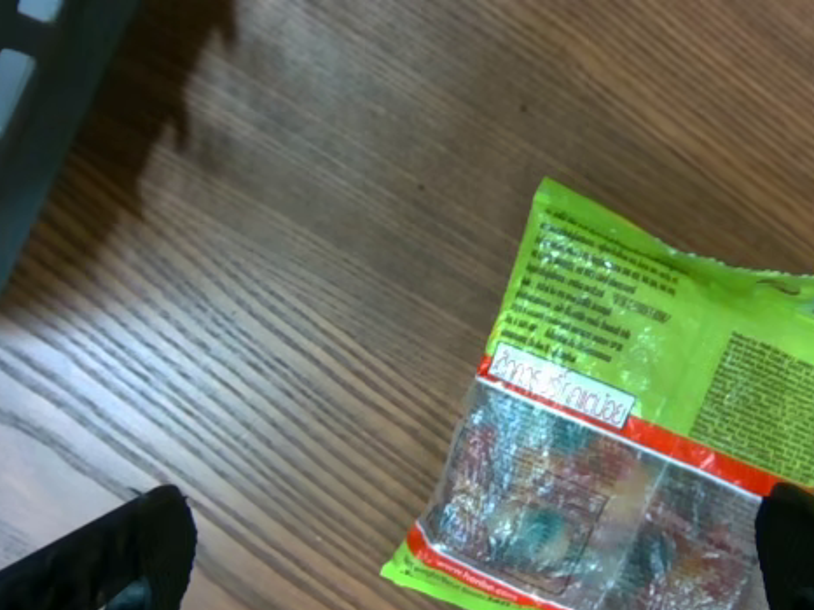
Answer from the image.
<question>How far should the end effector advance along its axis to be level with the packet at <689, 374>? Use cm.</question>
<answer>approx. 8.9 cm</answer>
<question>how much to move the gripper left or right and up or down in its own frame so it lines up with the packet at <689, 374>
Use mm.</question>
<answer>right 70 mm / down 28 mm</answer>
